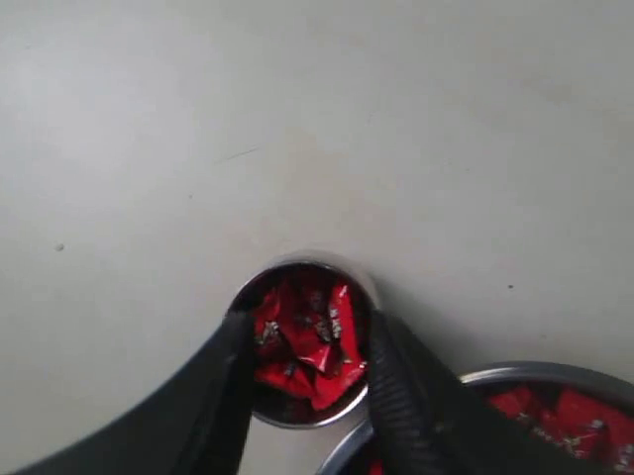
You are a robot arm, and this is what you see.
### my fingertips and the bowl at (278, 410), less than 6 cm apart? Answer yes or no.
no

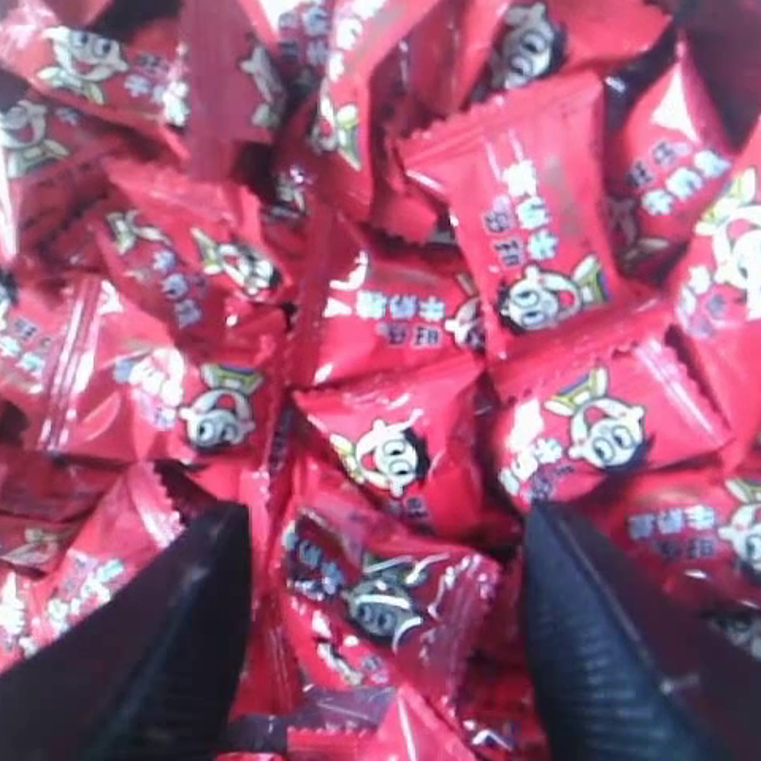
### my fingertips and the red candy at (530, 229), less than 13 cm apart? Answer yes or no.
yes

